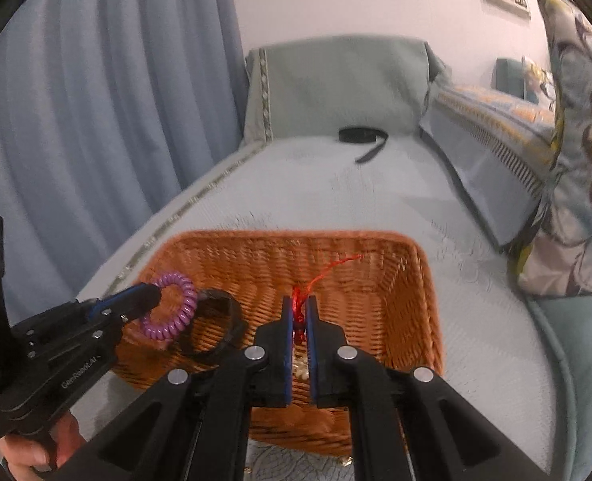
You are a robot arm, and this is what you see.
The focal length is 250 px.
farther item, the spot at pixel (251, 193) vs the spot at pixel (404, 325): The spot at pixel (251, 193).
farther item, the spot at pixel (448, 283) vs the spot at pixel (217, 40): The spot at pixel (217, 40).
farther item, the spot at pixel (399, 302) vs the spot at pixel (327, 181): The spot at pixel (327, 181).
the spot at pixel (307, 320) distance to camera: 100 mm.
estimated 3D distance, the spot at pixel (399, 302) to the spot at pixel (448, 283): 106 mm.
